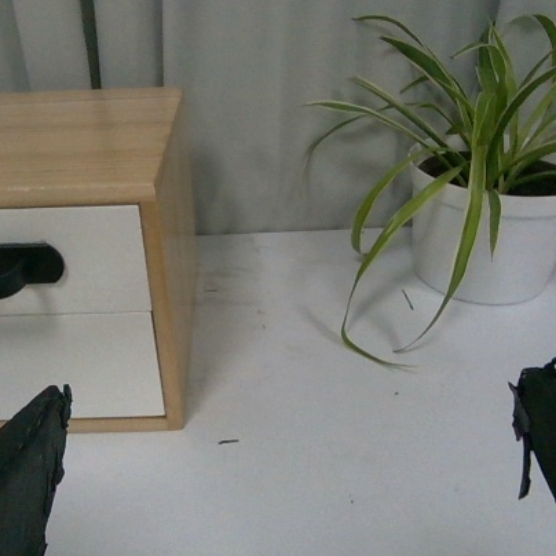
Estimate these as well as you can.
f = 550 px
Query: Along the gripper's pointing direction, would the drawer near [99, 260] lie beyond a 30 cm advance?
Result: No.
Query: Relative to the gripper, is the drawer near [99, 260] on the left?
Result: Yes.
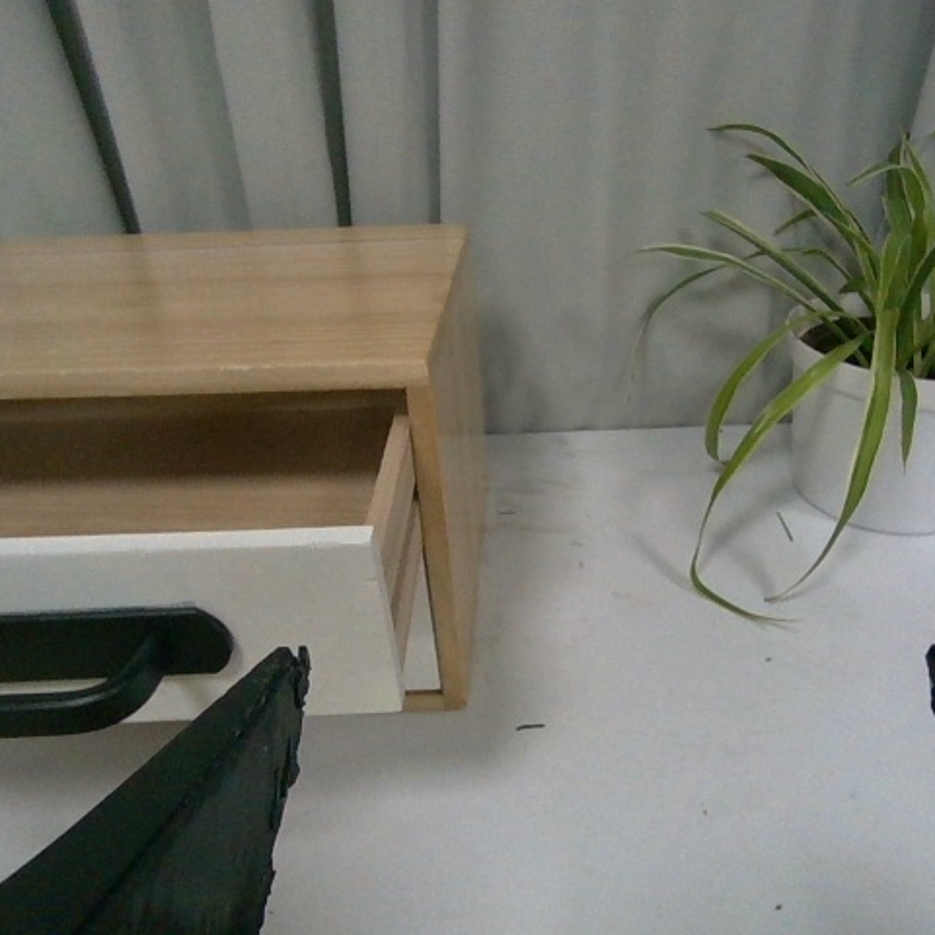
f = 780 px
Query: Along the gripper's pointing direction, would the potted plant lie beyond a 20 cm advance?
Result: Yes.
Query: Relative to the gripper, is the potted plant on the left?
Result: No.
